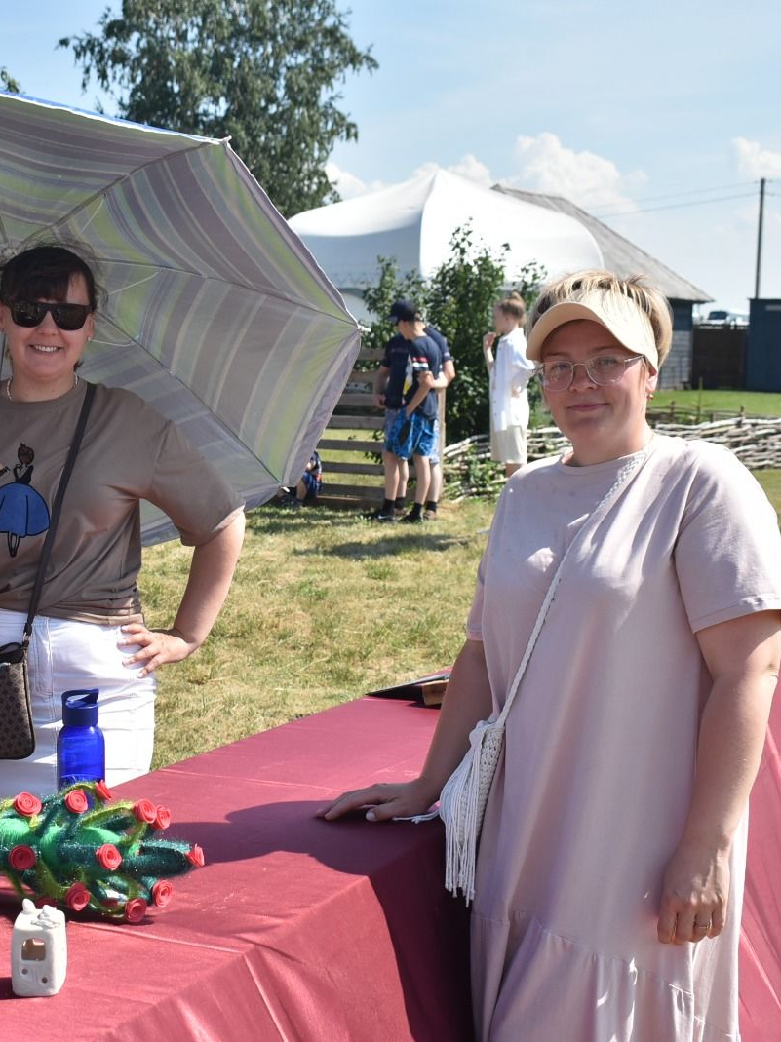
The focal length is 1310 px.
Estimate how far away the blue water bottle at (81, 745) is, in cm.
266.2
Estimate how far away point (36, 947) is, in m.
1.806
